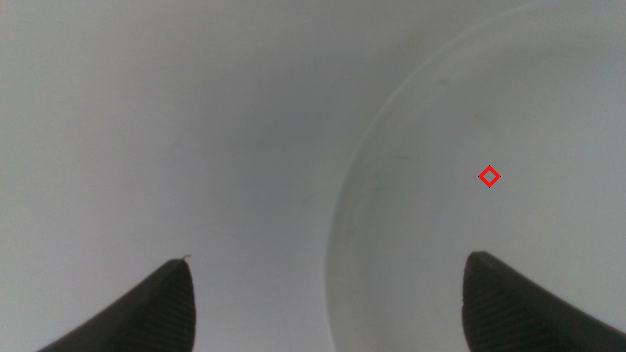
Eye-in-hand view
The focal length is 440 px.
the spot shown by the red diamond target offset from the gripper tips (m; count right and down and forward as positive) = (0.06, -0.01, 0.06)
